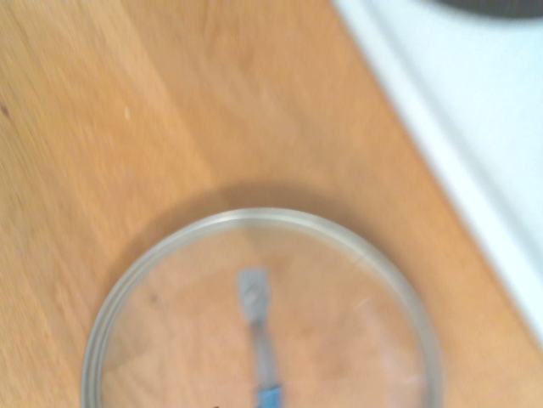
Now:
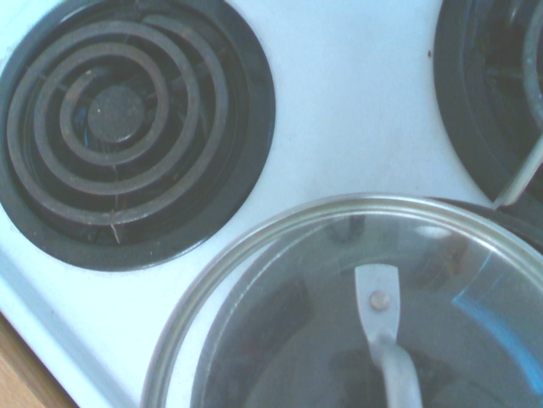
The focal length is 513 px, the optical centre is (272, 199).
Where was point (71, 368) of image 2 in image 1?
[409, 77]
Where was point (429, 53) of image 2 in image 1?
out of view
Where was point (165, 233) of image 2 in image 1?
out of view
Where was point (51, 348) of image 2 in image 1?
[391, 52]
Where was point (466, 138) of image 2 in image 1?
out of view
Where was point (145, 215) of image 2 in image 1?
out of view
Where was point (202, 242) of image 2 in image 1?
out of view
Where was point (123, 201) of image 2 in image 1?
out of view
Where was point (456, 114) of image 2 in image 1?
out of view
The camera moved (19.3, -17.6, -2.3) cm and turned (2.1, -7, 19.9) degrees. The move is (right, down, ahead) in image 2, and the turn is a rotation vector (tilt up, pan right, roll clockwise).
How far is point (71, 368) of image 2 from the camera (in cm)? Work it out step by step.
In image 1: (409, 77)
Lens distortion: small
Corrected for the turn = (409, 77) rotated by (-2.1, 7, -19.9) degrees = (427, 41)
Disparity in x = 427 − 71 = 356 px
Pixels from centre = 427 − 272 = 155 px
Depth = (focal length × move right − pixels from centre × move ahead) / disparity = (513 × 19.3 − 155 × (-2.3)) / 356 = (9900.9 − (-356.5)) / 356 = 10257.4 / 356 = 28.8 cm
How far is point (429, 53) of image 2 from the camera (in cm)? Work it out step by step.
In image 1: out of view, so can't triangulate
Depth by eye ≈ 29.1 cm
